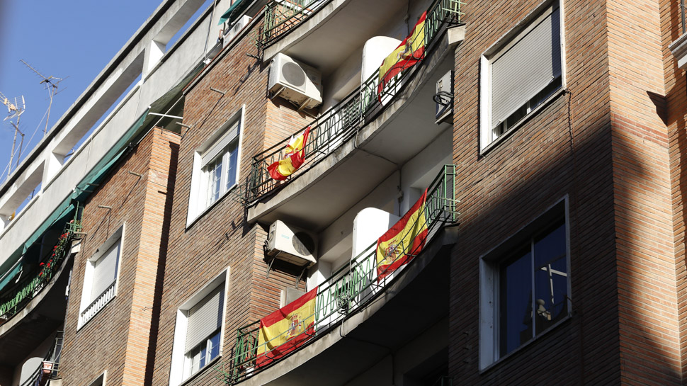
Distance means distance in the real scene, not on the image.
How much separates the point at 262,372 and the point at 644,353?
830 cm

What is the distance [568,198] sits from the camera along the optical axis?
1262 cm

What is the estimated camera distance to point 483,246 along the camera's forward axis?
13.8 metres

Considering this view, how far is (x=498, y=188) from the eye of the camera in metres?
14.0

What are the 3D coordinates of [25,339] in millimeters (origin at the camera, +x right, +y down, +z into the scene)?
(-9216, 4253, 31594)

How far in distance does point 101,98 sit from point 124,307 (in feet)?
34.0

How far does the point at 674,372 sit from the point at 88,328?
1699 cm

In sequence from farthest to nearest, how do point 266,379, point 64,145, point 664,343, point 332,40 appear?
point 64,145 > point 332,40 > point 266,379 > point 664,343

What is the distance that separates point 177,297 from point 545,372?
1133cm

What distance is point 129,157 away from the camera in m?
26.8

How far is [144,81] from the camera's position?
94.9 ft

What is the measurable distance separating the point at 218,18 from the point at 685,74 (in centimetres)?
1512

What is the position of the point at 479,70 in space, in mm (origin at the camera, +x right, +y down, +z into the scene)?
(1920, -1726, 15336)

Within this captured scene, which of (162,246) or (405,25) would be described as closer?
(405,25)

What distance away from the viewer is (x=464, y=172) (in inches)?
587

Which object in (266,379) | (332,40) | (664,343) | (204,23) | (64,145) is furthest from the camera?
(64,145)

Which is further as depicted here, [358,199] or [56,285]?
[56,285]

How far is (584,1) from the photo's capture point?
13719 mm

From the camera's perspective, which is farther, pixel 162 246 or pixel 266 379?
pixel 162 246

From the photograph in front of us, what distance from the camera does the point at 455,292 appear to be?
14.1 metres

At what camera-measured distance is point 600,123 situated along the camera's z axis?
12.6 meters

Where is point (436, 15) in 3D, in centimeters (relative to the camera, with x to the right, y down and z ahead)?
(146, -279, 1706)

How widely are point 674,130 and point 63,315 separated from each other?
21613 millimetres
